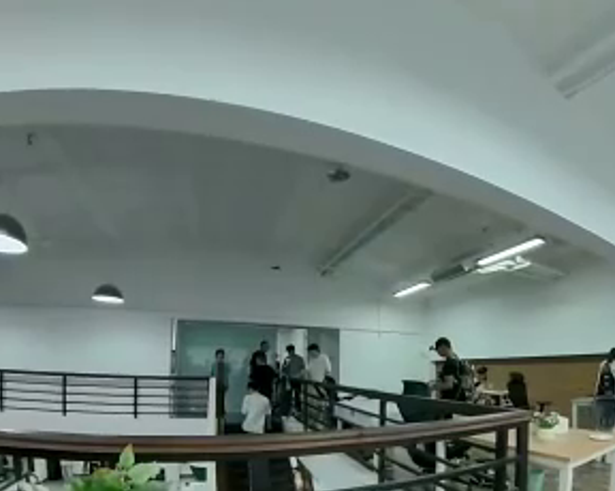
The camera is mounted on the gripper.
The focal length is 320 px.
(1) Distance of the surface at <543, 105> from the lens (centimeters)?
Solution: About 199.7 centimeters.
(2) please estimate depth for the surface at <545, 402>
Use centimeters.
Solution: 372.8 centimeters.
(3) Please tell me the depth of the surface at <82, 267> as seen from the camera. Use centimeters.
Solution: The depth is 579.4 centimeters.
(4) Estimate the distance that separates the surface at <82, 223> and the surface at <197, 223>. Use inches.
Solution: Roughly 76.3 inches.
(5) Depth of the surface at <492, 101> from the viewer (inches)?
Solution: 69.8 inches or so.
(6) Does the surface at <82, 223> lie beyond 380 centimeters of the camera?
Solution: yes
